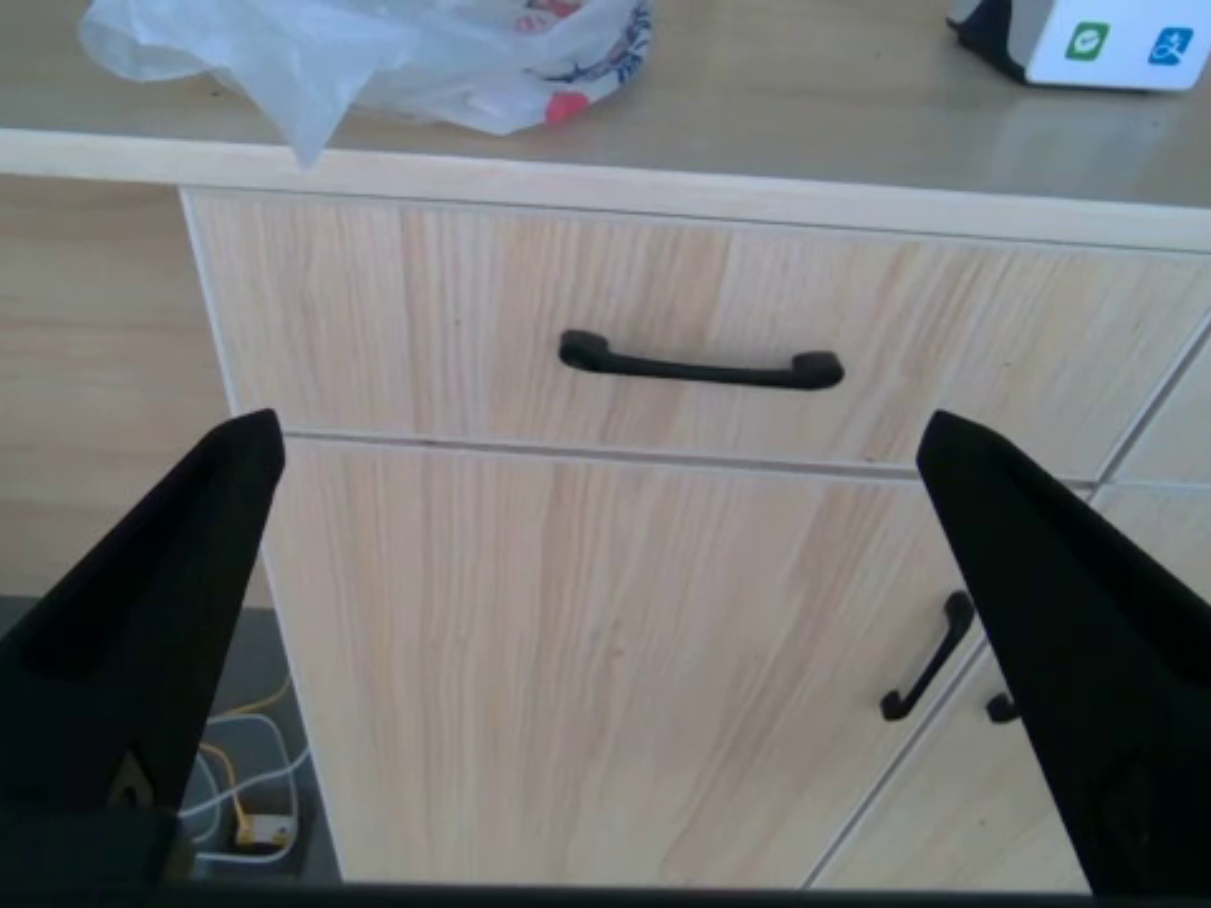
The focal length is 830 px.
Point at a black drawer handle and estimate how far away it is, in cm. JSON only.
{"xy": [813, 374], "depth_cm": 36.8}
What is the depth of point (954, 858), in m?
0.69
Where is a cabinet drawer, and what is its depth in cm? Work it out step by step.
Position in the image: (399, 306)
Edges: (216, 308), (1167, 369)
Apparent span = √((1167 − 216)² + (369 − 308)²) = 953 px
Actual span ≈ 42.1 cm
Distance from the camera = focal length × actual span ÷ apparent span = 830 × 42.1 ÷ 953 = 36.7 cm
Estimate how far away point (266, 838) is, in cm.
106.2
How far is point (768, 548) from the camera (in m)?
0.45
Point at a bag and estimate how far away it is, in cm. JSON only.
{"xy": [500, 66], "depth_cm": 30.8}
